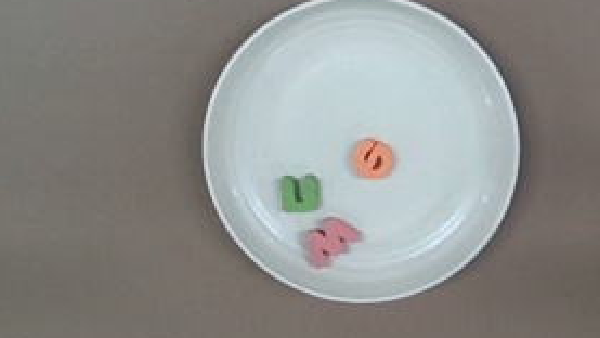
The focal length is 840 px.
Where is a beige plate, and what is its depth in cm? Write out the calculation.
Pixel: (416, 66)
Edges: (250, 37), (472, 259)
Size in pixels = sqrt((472 - 250)^2 + (259 - 37)^2) = 314 px
Actual size ≈ 20.0 cm
Depth = focal length * actual size / size in pixels = 840 * 20.0 / 314 = 53.5 cm
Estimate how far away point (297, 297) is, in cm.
57.4
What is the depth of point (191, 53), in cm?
53.8
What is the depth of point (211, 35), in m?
0.536
